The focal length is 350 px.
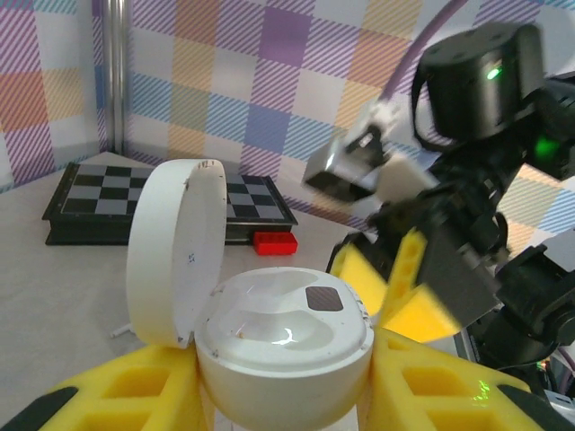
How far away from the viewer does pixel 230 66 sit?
69.5cm

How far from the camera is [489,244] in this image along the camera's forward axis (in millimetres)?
202

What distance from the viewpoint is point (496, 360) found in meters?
0.43

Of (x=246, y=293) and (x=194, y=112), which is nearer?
(x=246, y=293)

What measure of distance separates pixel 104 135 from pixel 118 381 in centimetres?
83.9

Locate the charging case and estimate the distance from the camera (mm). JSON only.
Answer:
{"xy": [284, 346], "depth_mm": 66}

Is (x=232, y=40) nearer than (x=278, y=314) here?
No

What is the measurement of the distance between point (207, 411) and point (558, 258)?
43.5cm

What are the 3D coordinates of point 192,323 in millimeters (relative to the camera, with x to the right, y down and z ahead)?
(-19, 23, 75)

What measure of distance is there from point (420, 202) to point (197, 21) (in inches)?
24.94

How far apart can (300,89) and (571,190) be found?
1.765ft

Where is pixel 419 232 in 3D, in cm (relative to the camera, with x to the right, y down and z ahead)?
(7.7, 0.9, 19.8)

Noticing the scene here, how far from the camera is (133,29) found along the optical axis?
70.5 centimetres

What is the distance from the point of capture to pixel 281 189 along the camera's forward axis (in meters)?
0.78

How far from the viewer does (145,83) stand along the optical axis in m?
0.75

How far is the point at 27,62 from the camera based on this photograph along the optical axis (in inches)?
21.92

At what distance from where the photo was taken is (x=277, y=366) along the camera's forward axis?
6.1 cm

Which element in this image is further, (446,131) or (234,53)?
(234,53)
